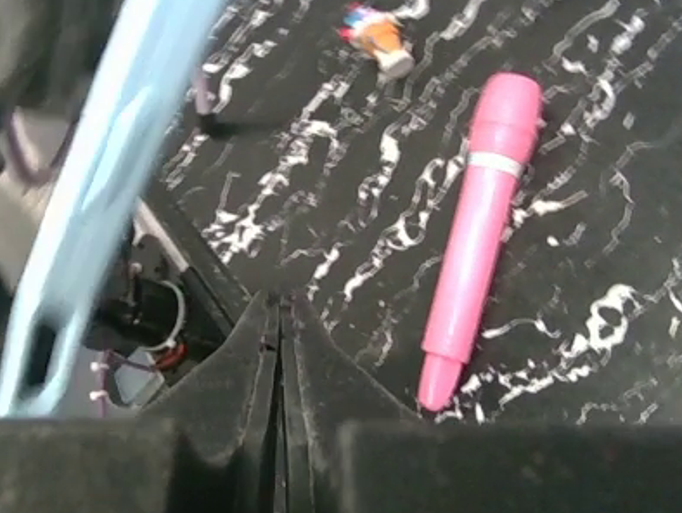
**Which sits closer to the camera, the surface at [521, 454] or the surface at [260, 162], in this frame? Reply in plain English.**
The surface at [521, 454] is nearer the lens.

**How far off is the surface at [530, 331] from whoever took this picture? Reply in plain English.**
About 0.461 m from the camera.

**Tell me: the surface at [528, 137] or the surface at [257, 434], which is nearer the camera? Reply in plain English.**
The surface at [257, 434] is closer to the camera.

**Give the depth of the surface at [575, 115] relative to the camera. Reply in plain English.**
Its depth is about 0.486 m.

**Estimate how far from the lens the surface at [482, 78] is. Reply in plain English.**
Maybe 0.534 m.

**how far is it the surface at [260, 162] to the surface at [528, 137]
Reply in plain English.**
approx 0.262 m

